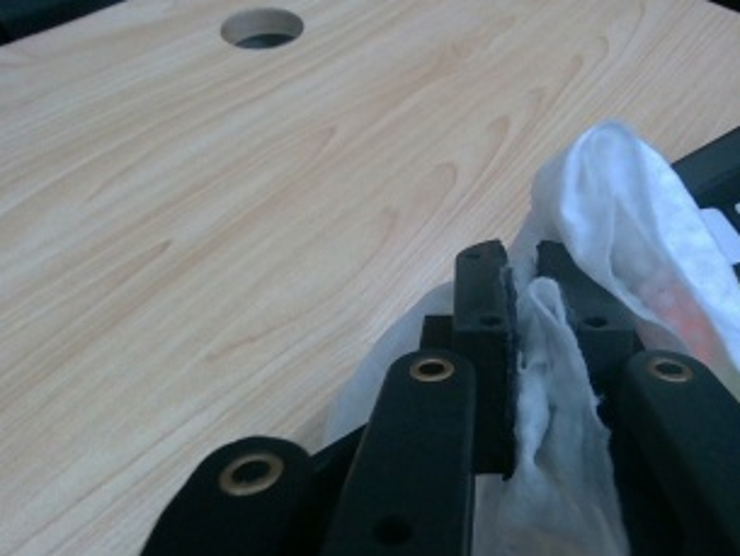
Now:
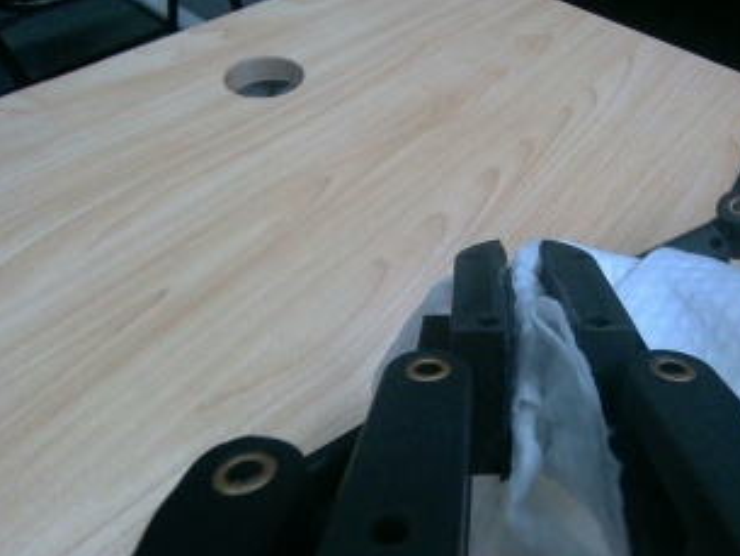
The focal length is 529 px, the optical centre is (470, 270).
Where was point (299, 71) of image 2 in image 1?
[298, 23]
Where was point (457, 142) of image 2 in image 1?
[465, 91]
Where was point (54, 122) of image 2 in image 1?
[46, 76]
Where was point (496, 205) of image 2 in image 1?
[507, 153]
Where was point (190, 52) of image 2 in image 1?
[184, 4]
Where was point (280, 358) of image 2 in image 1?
[289, 307]
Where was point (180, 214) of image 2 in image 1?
[181, 166]
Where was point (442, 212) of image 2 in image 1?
[452, 161]
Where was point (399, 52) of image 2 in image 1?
[401, 2]
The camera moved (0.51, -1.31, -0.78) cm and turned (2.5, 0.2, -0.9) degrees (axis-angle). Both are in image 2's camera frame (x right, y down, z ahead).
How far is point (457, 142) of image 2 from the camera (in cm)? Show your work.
In image 1: (465, 91)
Lens distortion: small
Without the rotation = (465, 91) rotated by (-2.5, -0.2, 0.9) degrees = (466, 116)
Parallax in y = 116 − 142 = -26 px
Pixels from centre = 116 − 270 = -154 px
Depth = (focal length × move down − pixels from centre × move ahead) ÷ parallax = (529 × (-1.31) − (-154) × (-0.78)) ÷ (-26) = (-692.99 − 120.12) ÷ (-26) = -813.11 ÷ (-26) = 31.3 cm
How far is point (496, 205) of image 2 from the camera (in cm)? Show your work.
In image 1: (507, 153)
Lens distortion: small
Without the rotation = (507, 153) rotated by (-2.5, -0.2, 0.9) degrees = (506, 178)
Parallax in y = 178 − 205 = -27 px
Pixels from centre = 178 − 270 = -92 px
Depth = (focal length × move down − pixels from centre × move ahead) ÷ parallax = (529 × (-1.31) − (-92) × (-0.78)) ÷ (-27) = (-692.99 − 71.76) ÷ (-27) = -764.75 ÷ (-27) = 28.3 cm
